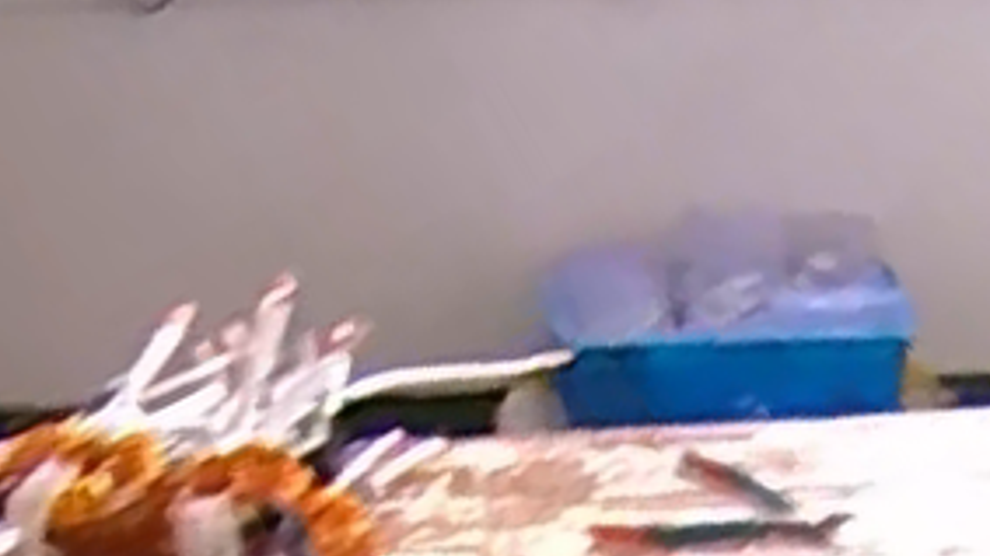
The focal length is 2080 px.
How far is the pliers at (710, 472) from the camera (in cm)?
124.5
